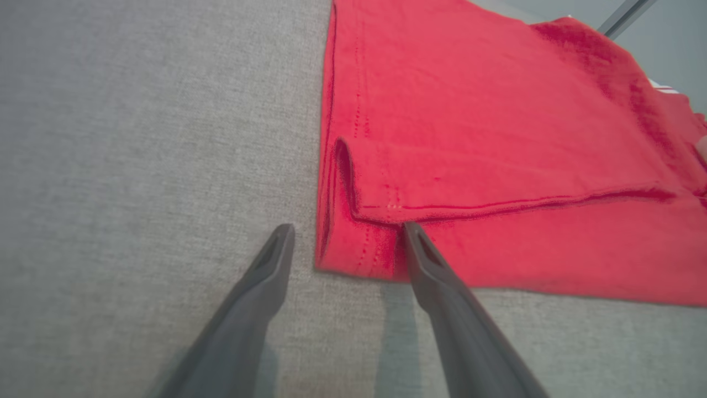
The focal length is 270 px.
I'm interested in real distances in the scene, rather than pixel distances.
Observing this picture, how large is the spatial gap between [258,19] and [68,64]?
0.092m

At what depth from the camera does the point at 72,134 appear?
0.311 ft

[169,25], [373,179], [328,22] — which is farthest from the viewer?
[328,22]

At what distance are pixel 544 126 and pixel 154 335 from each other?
0.224 metres

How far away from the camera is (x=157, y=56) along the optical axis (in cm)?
12.0

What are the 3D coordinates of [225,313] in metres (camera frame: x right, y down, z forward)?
(-0.032, 0.026, 0.067)

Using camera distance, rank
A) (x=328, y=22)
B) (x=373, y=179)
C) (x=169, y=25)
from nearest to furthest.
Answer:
(x=373, y=179)
(x=169, y=25)
(x=328, y=22)

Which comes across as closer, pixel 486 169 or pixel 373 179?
pixel 373 179

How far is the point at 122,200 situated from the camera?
0.091 m

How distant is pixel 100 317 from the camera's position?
0.078 m

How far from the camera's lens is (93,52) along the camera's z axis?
0.112 m

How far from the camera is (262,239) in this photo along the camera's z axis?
9.9 centimetres

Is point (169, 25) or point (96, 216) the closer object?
point (96, 216)

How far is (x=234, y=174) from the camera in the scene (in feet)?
0.348

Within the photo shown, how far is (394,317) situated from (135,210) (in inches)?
3.96

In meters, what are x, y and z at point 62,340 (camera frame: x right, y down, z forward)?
(-0.085, 0.038, 0.073)

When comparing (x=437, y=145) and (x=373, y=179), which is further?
(x=437, y=145)

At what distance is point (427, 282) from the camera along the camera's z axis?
0.081 meters

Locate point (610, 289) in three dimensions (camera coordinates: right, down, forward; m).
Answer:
(0.131, 0.040, 0.132)

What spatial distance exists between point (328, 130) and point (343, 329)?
0.272 ft

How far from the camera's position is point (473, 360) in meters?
0.059

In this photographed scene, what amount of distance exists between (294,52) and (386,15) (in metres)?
0.075

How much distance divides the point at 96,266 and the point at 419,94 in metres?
0.160
